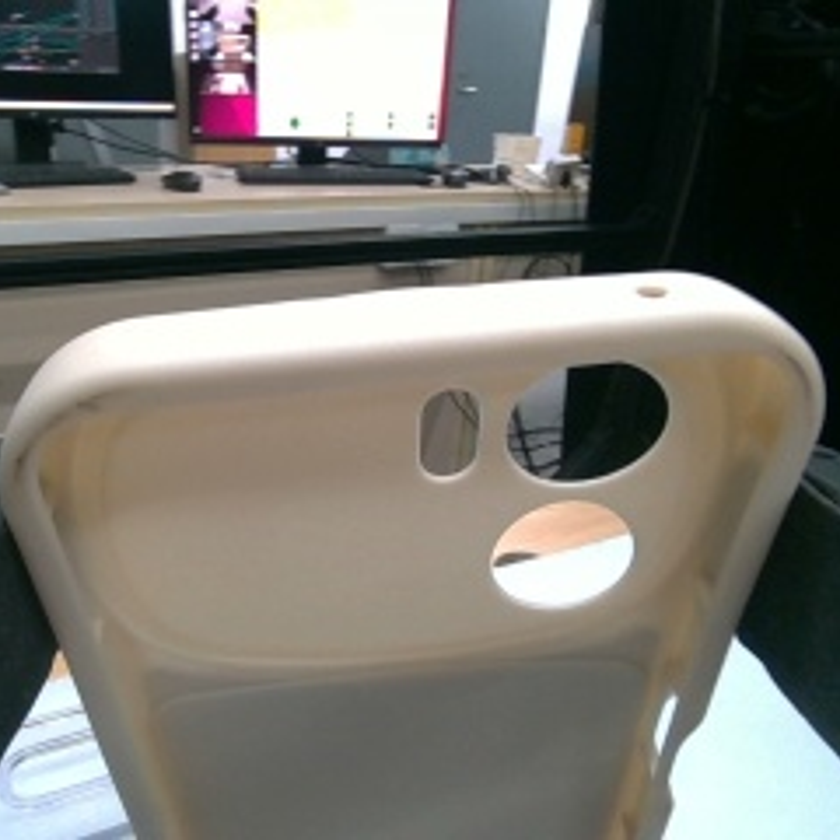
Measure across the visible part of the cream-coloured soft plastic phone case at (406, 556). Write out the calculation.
Real span: about 7.9 cm
Endpoints: (26, 556), (761, 556)
Span in pixels = 761 - 26 = 735 px
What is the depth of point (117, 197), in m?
1.41
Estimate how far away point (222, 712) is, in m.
0.09
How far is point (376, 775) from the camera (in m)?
0.10
